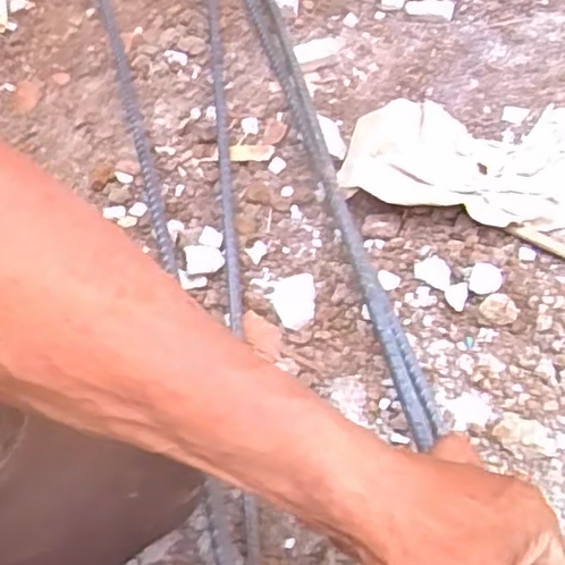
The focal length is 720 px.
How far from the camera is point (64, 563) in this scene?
1.472 feet

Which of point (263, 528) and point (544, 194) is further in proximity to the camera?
point (544, 194)

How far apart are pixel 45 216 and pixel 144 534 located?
26.5 centimetres

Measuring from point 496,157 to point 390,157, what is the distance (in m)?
0.10

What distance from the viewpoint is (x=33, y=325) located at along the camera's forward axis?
0.924 ft

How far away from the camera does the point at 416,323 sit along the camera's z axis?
582 millimetres

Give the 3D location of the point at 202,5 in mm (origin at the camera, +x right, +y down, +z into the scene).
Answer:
(-92, -320, 814)

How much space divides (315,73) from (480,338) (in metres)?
0.35

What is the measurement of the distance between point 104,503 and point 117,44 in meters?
0.54

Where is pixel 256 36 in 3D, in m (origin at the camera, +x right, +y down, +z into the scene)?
(-0.028, -0.273, 0.782)

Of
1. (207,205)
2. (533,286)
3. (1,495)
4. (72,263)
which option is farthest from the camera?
(207,205)

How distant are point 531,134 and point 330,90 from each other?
217 millimetres

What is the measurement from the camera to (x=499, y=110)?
2.228 ft

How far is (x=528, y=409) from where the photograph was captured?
0.53m

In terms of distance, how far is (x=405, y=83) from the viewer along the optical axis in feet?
2.38

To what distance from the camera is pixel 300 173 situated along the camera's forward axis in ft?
2.26

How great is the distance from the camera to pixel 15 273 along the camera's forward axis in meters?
0.28

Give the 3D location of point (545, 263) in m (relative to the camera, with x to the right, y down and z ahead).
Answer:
(0.223, -0.016, 0.590)

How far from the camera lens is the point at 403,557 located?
0.30 metres

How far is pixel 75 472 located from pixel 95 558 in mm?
68

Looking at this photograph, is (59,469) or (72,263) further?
(59,469)

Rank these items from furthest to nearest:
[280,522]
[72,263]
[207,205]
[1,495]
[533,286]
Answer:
[207,205], [533,286], [280,522], [1,495], [72,263]
